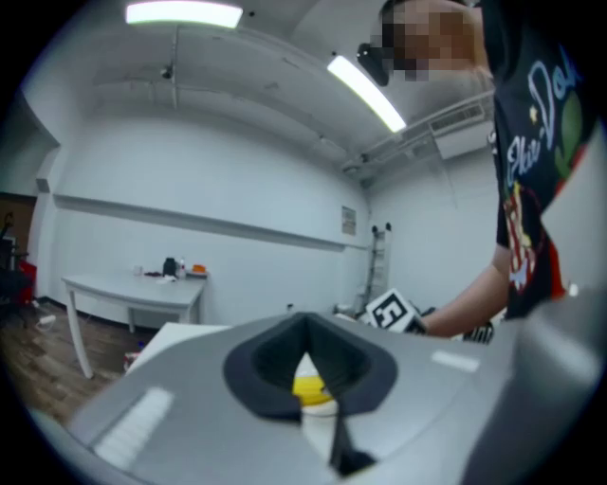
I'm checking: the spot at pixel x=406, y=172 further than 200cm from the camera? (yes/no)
yes
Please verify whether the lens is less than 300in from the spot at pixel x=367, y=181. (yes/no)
yes
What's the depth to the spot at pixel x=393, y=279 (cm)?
248cm
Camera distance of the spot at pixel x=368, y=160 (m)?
2.13m
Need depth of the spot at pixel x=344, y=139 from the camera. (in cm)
227cm
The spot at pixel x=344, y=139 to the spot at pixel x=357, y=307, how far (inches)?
131in
